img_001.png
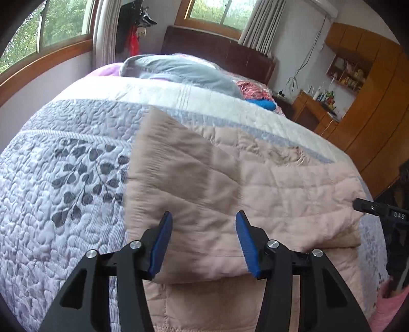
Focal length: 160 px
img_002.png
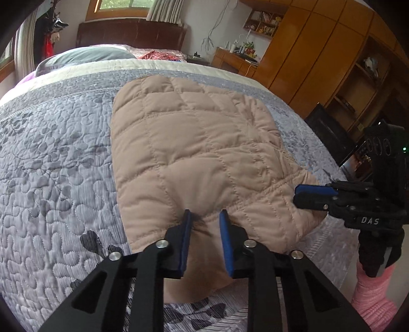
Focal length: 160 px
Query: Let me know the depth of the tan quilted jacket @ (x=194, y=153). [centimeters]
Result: Along the camera's viewing axis, the tan quilted jacket @ (x=194, y=153) is 14.5cm out.
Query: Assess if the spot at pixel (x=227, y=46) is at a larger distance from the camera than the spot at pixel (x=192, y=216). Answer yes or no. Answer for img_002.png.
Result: yes
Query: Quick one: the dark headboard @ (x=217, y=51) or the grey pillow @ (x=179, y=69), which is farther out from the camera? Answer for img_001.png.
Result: Between the grey pillow @ (x=179, y=69) and the dark headboard @ (x=217, y=51), the more distant from the lens is the dark headboard.
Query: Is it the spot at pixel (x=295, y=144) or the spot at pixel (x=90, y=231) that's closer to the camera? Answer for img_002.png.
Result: Comparing how far the spot at pixel (x=295, y=144) and the spot at pixel (x=90, y=231) are from the camera, the nearer is the spot at pixel (x=90, y=231).
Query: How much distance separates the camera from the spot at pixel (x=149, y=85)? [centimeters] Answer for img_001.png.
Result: Measured from the camera, the spot at pixel (x=149, y=85) is 42.9cm away.
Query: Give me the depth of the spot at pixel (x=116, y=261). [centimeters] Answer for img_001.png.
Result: The estimated depth of the spot at pixel (x=116, y=261) from the camera is 6.4cm.
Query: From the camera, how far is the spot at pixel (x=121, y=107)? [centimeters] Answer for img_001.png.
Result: Seen from the camera, the spot at pixel (x=121, y=107) lies at a depth of 31.2cm.
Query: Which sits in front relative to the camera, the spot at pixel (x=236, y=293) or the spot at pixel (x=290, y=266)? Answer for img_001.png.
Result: Of the spot at pixel (x=236, y=293) and the spot at pixel (x=290, y=266), the one in front from the camera's view is the spot at pixel (x=290, y=266).
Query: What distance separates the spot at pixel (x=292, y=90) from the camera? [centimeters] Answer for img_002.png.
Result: The depth of the spot at pixel (x=292, y=90) is 138.9cm.
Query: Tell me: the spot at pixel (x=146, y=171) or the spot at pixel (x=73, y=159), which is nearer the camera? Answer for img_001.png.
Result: The spot at pixel (x=146, y=171) and the spot at pixel (x=73, y=159) differ in depth, and the closer of them is the spot at pixel (x=146, y=171).
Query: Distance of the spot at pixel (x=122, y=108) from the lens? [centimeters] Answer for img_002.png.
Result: Seen from the camera, the spot at pixel (x=122, y=108) lies at a depth of 17.9cm.
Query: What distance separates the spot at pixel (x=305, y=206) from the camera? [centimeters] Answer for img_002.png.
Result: The camera sees the spot at pixel (x=305, y=206) at a depth of 14.5cm.
